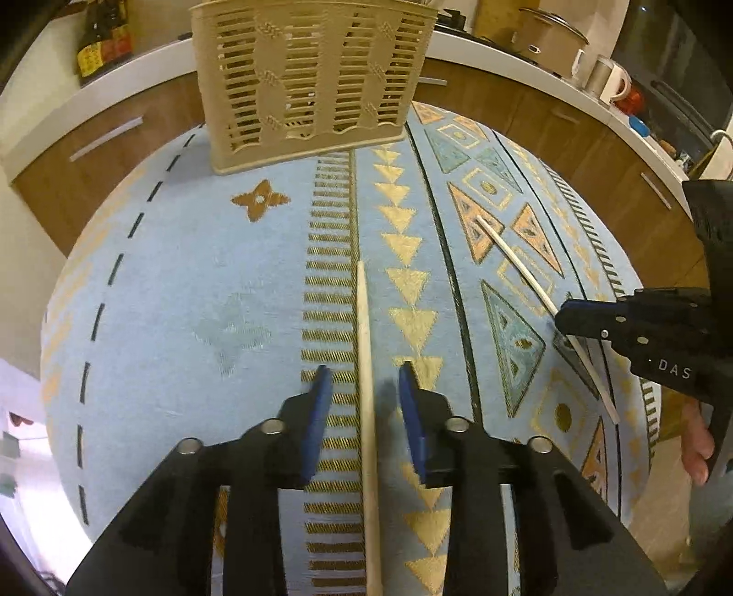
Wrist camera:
**Question:** Depth estimate for the wooden chopstick @ (363, 312), please.
**Answer:** Roughly 15.1 cm.

**Question:** what depth is the blue patterned tablecloth @ (183, 274) at
**Answer:** Roughly 14.7 cm.

**Question:** what depth is the beige slotted utensil basket @ (311, 82) at
**Answer:** Roughly 15.7 cm.

**Question:** Can you tell how far the surface at (177, 218) is from the camera?
**Answer:** Roughly 16.7 cm.

**Question:** In this picture, how far from the camera is the surface at (377, 498)?
**Answer:** Roughly 10.8 cm.

**Question:** The surface at (385, 369) or the surface at (305, 161): which one is farther away from the camera?
**Answer:** The surface at (305, 161).

**Question:** State how much farther from the camera the surface at (569, 144) is than the surface at (580, 417).
**Answer:** Roughly 44.9 cm.

**Question:** I want to know how far the surface at (235, 198) is from the camera.
**Answer:** Roughly 18.1 cm.

